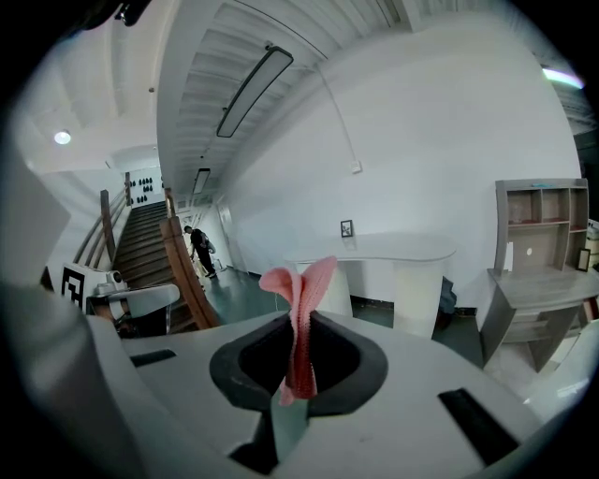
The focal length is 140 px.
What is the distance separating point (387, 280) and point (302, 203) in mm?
1162

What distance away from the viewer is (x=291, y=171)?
1.53 metres

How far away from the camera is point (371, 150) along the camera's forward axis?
923 mm

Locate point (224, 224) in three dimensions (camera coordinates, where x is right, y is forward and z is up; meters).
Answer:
(-2.213, 3.707, 0.436)

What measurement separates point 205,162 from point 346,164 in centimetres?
268.4

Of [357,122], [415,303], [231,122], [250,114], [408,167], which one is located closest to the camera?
[415,303]

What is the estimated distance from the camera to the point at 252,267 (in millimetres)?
3035

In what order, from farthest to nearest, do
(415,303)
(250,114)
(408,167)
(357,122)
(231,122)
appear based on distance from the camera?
(250,114) > (231,122) > (357,122) > (408,167) > (415,303)

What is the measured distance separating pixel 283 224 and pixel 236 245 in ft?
6.91

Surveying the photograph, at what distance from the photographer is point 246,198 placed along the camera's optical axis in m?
2.39

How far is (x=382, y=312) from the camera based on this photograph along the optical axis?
1153 mm

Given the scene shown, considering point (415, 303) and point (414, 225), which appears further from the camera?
point (414, 225)

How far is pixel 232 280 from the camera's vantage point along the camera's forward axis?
10.211 ft

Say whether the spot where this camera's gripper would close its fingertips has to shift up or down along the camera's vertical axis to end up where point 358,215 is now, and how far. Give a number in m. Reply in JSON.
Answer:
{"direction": "up", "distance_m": 0.265}

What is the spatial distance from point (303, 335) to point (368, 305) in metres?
1.53

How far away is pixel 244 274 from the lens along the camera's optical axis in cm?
332.0

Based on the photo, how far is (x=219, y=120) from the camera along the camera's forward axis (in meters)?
1.38

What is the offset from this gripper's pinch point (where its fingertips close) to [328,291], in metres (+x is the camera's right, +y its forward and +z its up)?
(0.211, 0.906, -0.332)

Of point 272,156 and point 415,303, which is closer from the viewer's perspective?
point 415,303

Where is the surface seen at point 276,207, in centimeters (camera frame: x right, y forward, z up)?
(-34.6, 188.2, 45.3)

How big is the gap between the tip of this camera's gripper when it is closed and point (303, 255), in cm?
90.3

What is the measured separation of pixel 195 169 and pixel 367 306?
3.73 m

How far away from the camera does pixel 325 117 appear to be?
1066 millimetres

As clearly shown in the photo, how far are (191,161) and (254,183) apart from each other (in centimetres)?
138.9

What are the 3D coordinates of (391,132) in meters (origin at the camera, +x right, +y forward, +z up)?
(0.656, 0.774, 0.789)

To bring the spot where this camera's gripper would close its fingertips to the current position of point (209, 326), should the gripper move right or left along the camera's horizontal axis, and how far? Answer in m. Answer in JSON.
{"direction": "left", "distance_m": 0.776}

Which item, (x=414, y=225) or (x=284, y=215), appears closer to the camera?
(x=414, y=225)
